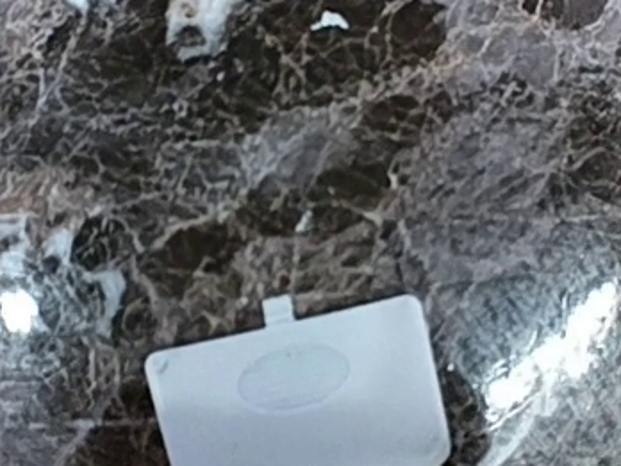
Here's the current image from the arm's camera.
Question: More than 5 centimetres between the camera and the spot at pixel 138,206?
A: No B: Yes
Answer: B: Yes

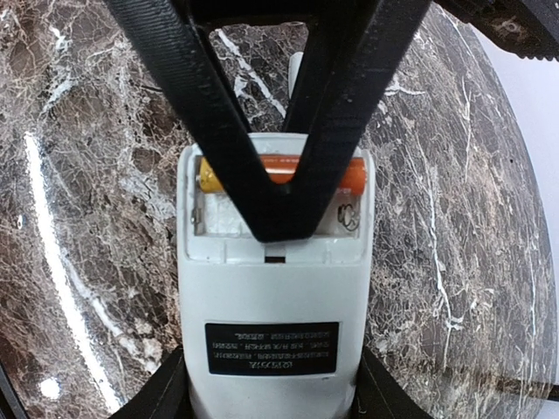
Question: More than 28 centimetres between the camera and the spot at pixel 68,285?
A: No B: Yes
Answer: A: No

